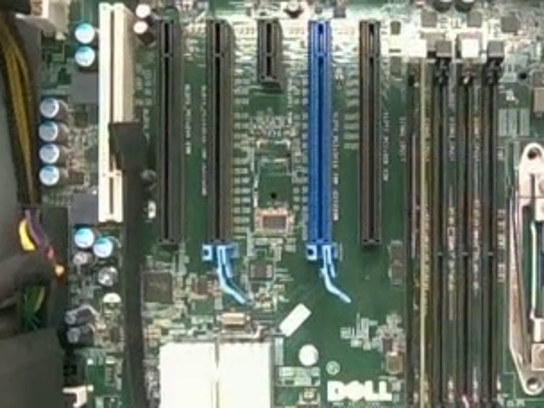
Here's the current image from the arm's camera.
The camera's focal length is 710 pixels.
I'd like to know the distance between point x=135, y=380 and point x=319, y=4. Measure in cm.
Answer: 16.9 centimetres
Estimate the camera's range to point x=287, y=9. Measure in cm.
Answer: 29.1 centimetres
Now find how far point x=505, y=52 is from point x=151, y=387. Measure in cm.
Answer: 19.9 centimetres
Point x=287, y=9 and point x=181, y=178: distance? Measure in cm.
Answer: 8.1 centimetres
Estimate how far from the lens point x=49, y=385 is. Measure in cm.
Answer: 26.6 centimetres
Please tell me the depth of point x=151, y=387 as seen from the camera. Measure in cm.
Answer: 29.5 centimetres
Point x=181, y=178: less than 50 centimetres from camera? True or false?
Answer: true
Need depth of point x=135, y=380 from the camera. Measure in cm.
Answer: 28.9 centimetres
